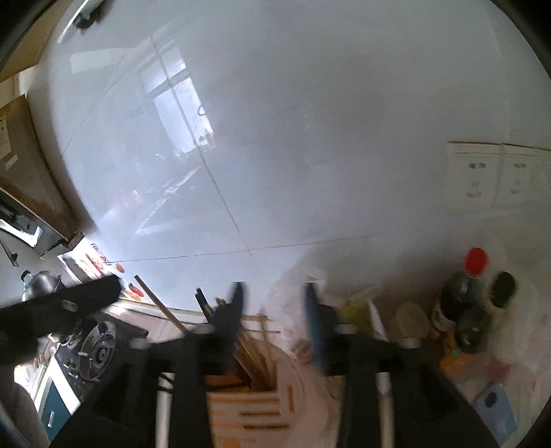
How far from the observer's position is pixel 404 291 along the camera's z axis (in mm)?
301

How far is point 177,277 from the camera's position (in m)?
0.410

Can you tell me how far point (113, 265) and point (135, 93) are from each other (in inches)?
19.53

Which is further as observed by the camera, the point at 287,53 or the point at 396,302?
the point at 396,302

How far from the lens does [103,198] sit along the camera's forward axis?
32.2 cm

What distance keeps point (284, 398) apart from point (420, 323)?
26.2cm

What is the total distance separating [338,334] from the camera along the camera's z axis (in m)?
0.075

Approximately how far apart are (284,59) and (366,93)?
0.278ft

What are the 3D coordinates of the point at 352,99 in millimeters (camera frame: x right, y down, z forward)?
(73, -130, 165)

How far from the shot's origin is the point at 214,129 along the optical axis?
0.696 ft

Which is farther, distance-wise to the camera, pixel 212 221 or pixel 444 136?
pixel 212 221

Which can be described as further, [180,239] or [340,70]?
[180,239]

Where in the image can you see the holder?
(262, 396)

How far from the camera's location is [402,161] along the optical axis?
0.618ft

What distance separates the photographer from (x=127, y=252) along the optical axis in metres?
0.413

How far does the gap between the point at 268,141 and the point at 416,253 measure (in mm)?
246

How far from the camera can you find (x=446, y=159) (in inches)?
6.65

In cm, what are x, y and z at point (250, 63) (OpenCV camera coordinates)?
(-2.6, -17.1, 15.9)
